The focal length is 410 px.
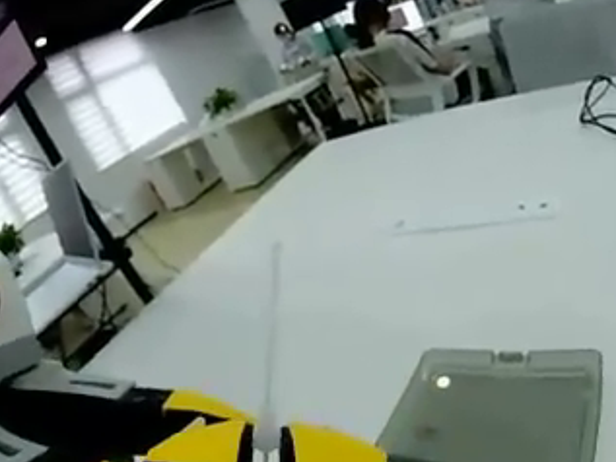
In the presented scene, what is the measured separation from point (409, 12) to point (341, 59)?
3.885 ft

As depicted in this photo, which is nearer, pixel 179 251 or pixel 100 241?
pixel 100 241

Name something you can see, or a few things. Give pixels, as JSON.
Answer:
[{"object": "clear divider", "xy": [271, 348]}]

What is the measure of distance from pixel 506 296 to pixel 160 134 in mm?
5669

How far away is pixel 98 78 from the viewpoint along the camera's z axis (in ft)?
15.812

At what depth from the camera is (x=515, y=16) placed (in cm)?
90.0

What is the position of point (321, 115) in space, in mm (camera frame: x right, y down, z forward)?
(160, -1248, 4332)

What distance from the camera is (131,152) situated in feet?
16.618

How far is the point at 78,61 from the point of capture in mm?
4635

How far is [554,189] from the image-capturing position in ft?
1.712

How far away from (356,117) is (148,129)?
9.569ft

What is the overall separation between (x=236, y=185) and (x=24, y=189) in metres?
2.657

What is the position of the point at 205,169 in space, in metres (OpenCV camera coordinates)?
(-1.289, -0.778, 5.037)

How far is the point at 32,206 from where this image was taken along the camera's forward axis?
4.143 meters

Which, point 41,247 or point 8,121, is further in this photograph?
point 8,121

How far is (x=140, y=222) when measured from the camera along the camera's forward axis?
16.701ft

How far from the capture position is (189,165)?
4933 mm

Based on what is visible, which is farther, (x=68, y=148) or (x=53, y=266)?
(x=68, y=148)
